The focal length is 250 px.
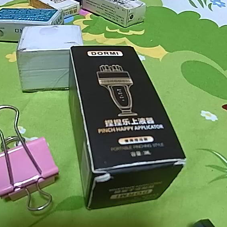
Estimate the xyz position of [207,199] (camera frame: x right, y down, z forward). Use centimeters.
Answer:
(5.3, 4.5, 12.3)

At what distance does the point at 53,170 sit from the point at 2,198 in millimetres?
32

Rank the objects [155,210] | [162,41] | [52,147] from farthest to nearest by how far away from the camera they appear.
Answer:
[162,41], [52,147], [155,210]

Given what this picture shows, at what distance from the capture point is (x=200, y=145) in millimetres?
150

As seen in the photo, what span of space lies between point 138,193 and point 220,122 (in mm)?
93

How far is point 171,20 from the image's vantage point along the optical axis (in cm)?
28.0

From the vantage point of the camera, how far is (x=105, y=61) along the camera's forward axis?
5.17 inches

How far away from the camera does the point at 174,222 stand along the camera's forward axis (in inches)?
4.42

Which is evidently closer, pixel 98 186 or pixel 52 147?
pixel 98 186

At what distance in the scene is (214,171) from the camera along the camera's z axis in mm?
136

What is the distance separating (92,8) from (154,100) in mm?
206

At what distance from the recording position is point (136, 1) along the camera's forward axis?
0.260 metres

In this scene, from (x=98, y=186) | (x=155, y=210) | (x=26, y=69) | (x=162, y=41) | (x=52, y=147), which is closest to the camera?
(x=98, y=186)

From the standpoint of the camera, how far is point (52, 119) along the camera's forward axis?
15.4cm

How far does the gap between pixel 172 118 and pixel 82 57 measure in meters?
0.073

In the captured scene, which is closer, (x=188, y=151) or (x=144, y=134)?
(x=144, y=134)

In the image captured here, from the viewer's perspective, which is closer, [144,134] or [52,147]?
[144,134]

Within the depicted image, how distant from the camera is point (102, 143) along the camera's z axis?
3.69 inches

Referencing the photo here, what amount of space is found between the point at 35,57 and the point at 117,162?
0.100 meters

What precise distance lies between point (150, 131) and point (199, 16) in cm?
25.2

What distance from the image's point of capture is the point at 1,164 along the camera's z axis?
0.364ft

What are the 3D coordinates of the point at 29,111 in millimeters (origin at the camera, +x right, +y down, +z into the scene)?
(-56, -2, 158)

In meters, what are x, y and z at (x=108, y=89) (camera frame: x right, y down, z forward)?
(-0.002, -0.011, 0.116)
